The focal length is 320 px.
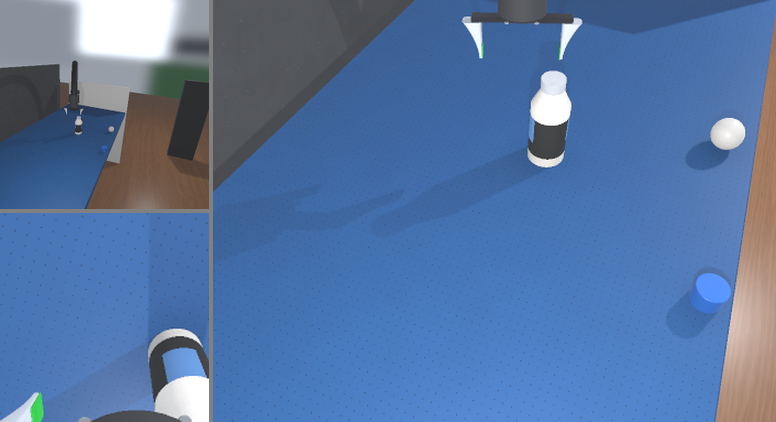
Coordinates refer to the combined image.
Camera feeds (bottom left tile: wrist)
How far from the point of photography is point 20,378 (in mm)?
307

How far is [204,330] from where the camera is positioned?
275 millimetres

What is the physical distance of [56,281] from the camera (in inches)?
10.48

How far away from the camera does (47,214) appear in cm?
24.6
